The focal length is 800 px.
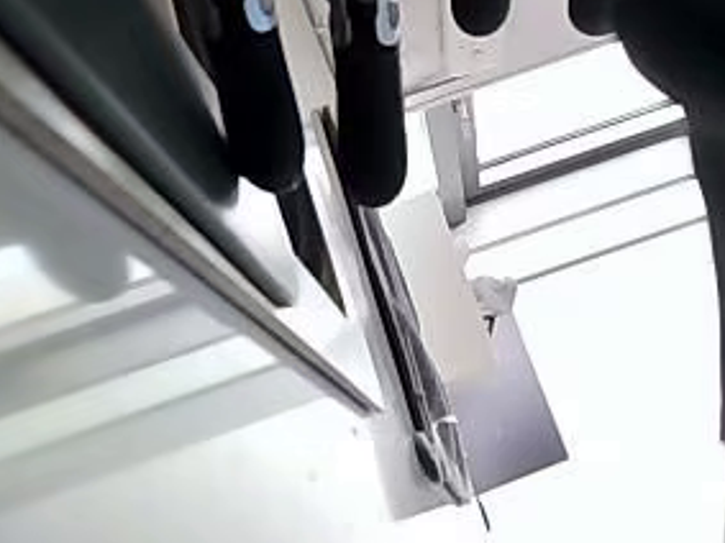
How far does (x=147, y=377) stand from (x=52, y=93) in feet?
0.099

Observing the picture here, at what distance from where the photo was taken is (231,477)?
4.14 inches

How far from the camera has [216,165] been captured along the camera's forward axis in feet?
0.366

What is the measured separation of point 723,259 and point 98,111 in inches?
2.24

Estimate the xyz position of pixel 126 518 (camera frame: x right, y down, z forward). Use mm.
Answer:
(-20, 21, 74)

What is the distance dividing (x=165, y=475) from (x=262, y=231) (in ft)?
0.201

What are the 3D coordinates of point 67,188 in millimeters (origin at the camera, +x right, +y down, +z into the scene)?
(-25, -7, 73)

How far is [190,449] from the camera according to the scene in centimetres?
9.2

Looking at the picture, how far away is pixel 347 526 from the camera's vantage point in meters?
0.183

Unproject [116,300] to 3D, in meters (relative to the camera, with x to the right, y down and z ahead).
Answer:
(-0.023, 0.002, 0.080)

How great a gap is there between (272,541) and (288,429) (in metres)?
0.031

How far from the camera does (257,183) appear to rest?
0.130 metres

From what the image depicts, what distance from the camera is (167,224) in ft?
0.294

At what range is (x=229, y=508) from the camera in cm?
10.1

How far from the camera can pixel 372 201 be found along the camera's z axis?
157 millimetres

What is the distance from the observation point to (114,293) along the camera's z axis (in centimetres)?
7.9

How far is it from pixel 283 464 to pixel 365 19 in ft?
0.255
